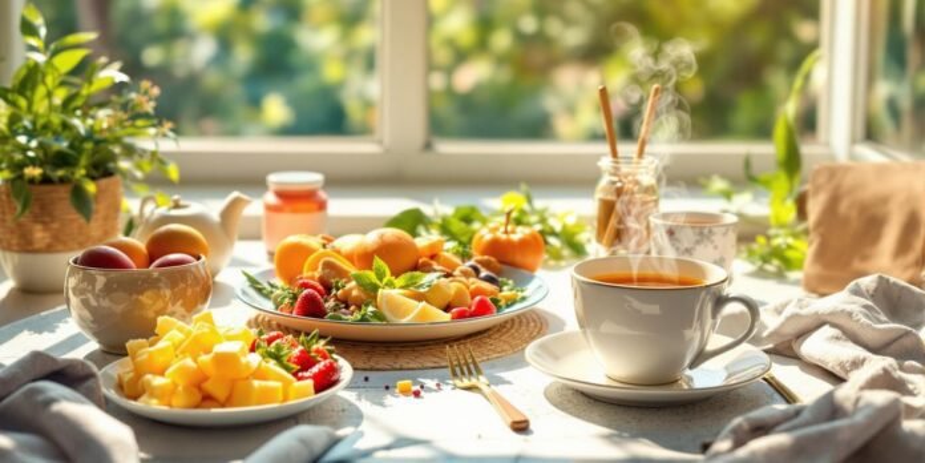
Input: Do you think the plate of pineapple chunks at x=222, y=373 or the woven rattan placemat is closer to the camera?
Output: plate of pineapple chunks
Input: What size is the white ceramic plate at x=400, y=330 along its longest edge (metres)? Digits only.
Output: 0.24
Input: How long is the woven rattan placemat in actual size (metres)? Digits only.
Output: 0.23
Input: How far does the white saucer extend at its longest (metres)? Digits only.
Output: 0.17
